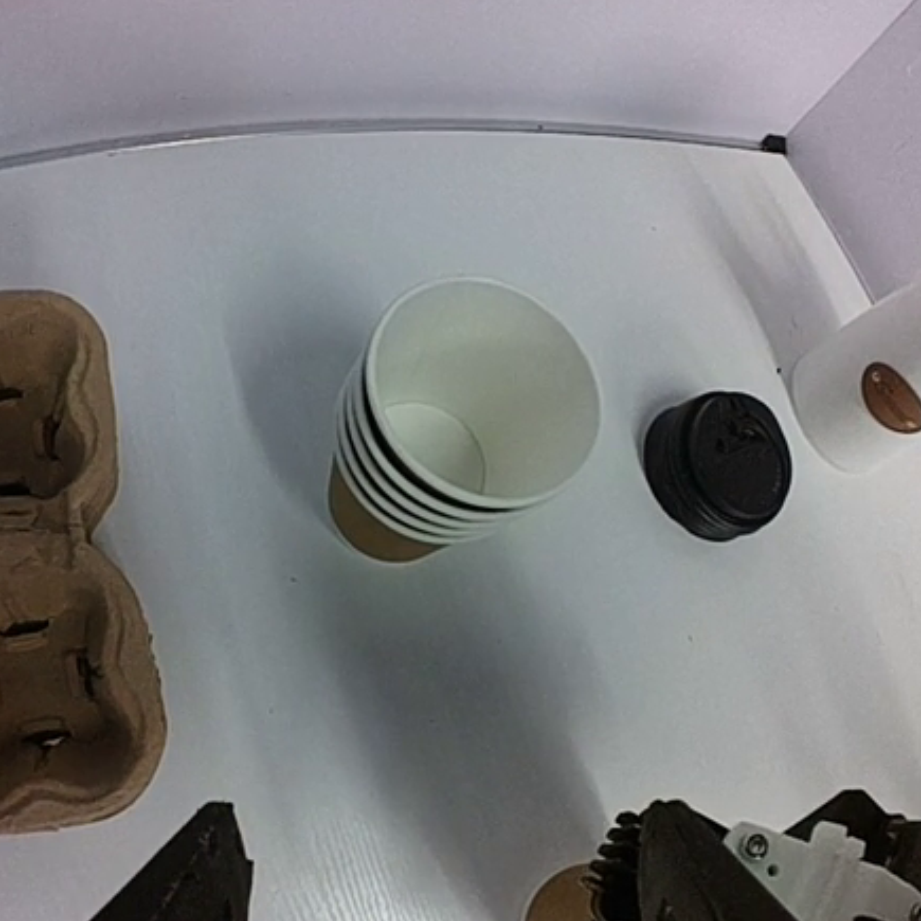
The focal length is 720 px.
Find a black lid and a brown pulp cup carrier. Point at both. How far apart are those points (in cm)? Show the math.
Black lid: at (716, 452), depth ~ 40.7 cm
Brown pulp cup carrier: at (20, 678), depth ~ 25.0 cm
Offset in the image plane ~ 34.7 cm
Depth offset = 40.7 - 25.0 = 15.7 cm
Total distance = sqrt(offset in the image plane**2 + depth offset**2) = sqrt(34.7**2 + 15.7**2) = 38.1 cm
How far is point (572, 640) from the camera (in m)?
0.376
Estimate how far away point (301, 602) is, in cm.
33.9
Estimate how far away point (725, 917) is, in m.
0.065
